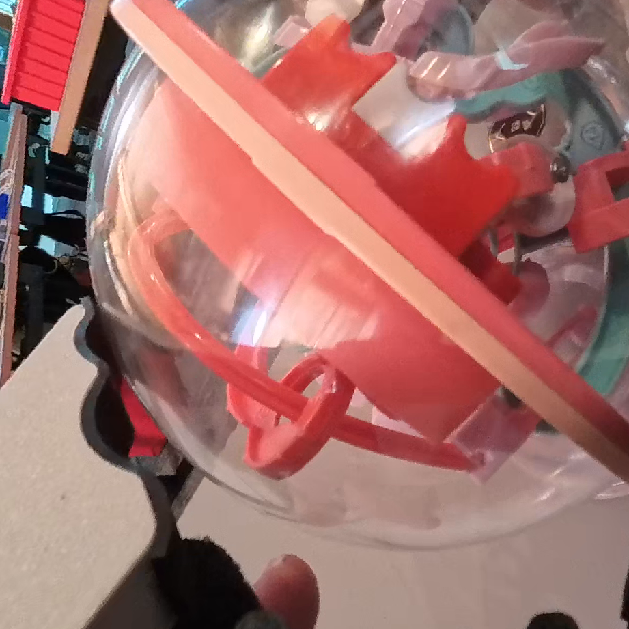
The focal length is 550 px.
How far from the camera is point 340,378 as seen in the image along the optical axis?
0.09m

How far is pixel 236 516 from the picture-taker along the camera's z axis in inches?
18.19

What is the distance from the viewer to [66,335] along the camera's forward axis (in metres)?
0.12

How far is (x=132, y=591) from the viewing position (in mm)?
68

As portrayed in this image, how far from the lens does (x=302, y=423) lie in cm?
9.3
